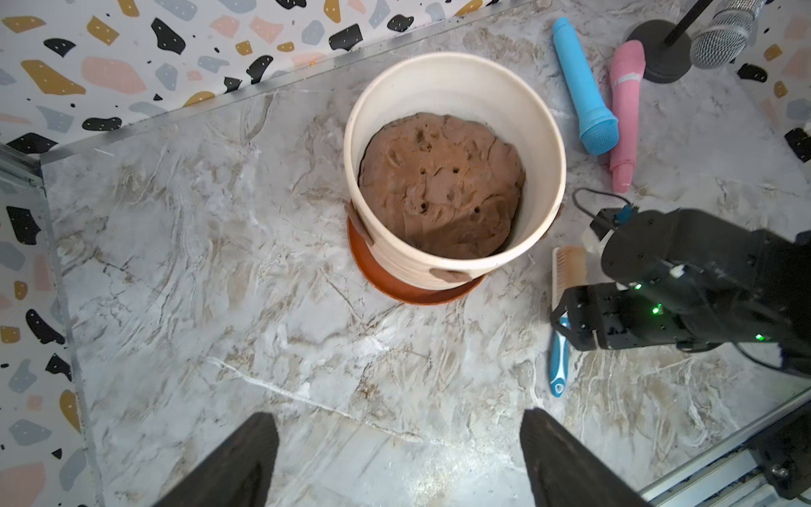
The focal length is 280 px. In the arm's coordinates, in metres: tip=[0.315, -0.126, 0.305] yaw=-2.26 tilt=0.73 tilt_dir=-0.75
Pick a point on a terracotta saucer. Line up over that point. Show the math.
Terracotta saucer: pixel (390, 286)
Going straight down, the gripper lands at: (389, 363)
Error right in the picture ≈ 0.000 m
Error up in the picture ≈ 0.096 m
Picture right, in the arm's axes = (cos(yaw), sin(yaw)) = (cos(-2.26), sin(-2.26)) = (-0.636, -0.772)
Picture up, in the arm's axes = (-sin(yaw), cos(yaw)) = (0.772, -0.636)
Move = error right * picture right + error up * picture up = 0.000 * (-0.636, -0.772) + 0.096 * (0.772, -0.636) = (0.074, -0.061) m
Goal = tip + move = (0.315, -0.126) + (0.074, -0.061) = (0.389, -0.187) m
Length of the move = sqrt(0.074^2 + (-0.061)^2) = 0.096 m
Already lined up (within 0.02 m)? 0.096 >= 0.02, so no
